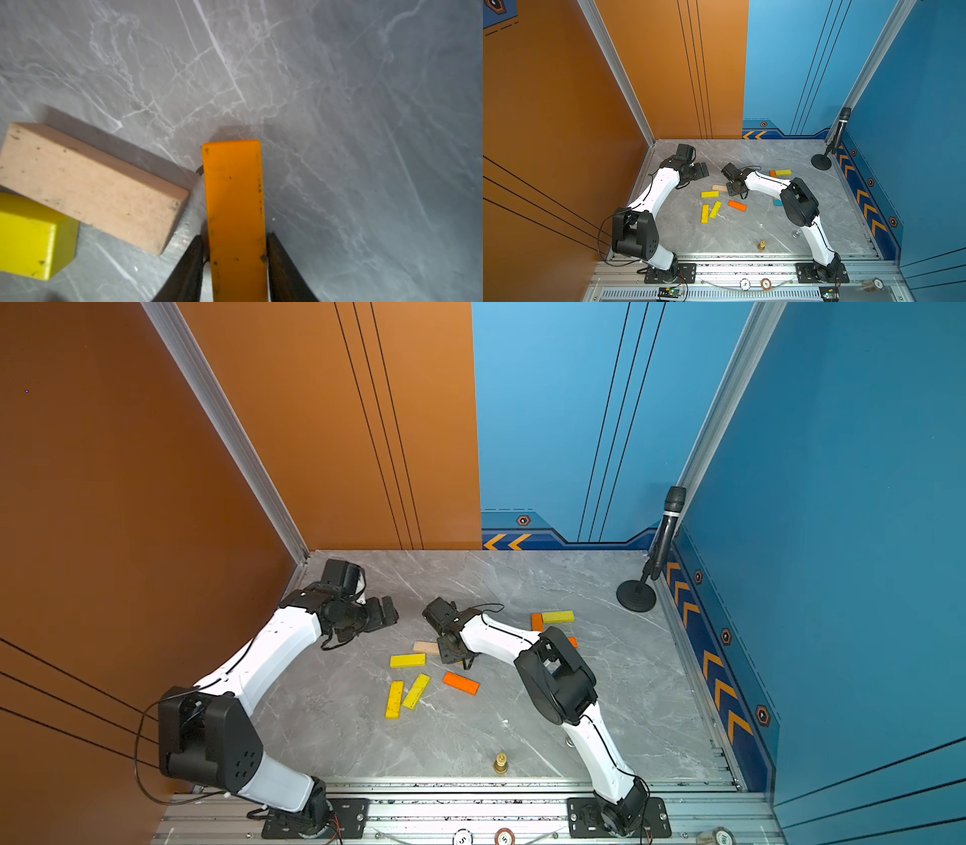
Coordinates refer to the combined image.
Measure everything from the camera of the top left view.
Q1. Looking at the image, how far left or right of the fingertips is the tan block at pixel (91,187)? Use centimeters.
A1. Left by 7.4 cm.

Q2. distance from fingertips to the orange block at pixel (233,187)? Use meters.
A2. 0.035 m.

